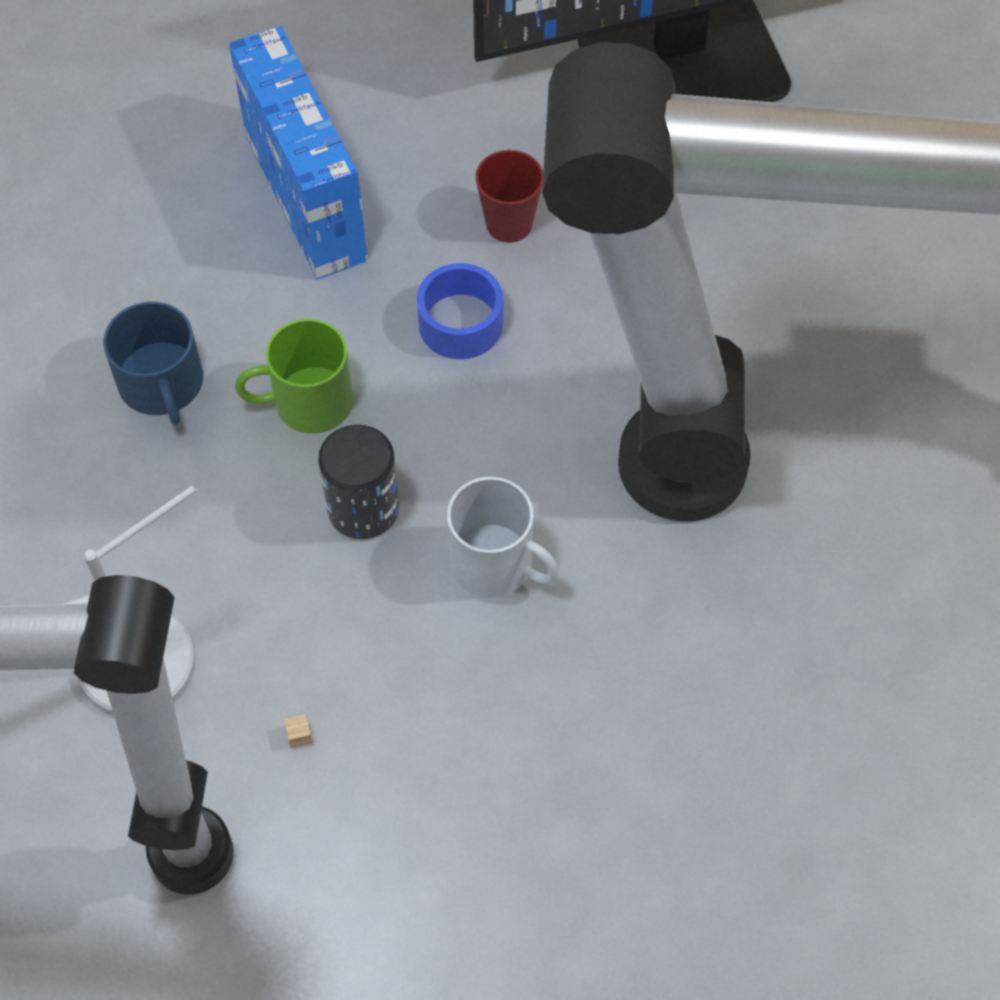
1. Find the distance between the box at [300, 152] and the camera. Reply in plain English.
Relative to the camera, the box at [300, 152] sits at a depth of 1.91 m.
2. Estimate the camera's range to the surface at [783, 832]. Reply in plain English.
By my estimate, the surface at [783, 832] is 1.73 m from the camera.
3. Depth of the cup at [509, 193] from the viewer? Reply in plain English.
The camera sees the cup at [509, 193] at a depth of 2.05 m.
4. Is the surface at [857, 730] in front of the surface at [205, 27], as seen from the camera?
Yes
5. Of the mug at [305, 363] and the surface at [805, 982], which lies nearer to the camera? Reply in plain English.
Between the surface at [805, 982] and the mug at [305, 363], the nearer to the camera turns out to be the surface at [805, 982].
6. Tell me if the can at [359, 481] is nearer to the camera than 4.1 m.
Yes
